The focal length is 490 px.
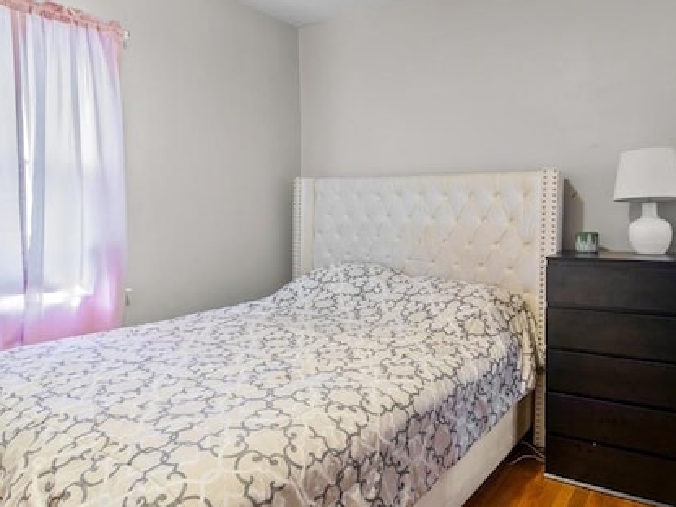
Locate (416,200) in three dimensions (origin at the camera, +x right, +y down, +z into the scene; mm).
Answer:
(470, -311, 2818)

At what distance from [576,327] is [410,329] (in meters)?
0.72

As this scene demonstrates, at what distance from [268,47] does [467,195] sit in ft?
5.65

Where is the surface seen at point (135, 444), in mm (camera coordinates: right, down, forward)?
(-428, 412, 1148)

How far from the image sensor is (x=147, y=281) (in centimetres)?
279

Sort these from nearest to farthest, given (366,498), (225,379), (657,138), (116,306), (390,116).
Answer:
(366,498) → (225,379) → (657,138) → (116,306) → (390,116)

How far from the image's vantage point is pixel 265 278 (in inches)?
133

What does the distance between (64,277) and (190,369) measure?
1.06 metres

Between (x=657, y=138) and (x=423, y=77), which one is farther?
(x=423, y=77)

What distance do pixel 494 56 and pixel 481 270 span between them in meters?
1.21

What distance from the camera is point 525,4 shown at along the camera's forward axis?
8.19ft

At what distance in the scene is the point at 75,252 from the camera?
95.1 inches

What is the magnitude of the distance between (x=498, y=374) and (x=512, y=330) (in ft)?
1.01

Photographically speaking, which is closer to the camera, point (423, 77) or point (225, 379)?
point (225, 379)

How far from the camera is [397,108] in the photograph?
3.06 metres

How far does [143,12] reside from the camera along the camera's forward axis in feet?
8.77

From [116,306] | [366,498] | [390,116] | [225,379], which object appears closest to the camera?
[366,498]

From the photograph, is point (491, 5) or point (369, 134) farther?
point (369, 134)

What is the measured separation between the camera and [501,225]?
2471 mm

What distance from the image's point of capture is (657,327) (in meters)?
1.79

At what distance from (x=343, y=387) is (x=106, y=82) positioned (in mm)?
1942

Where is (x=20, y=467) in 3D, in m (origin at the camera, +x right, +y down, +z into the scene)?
(-0.70, 0.48, 1.23)

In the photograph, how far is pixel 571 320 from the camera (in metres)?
2.01
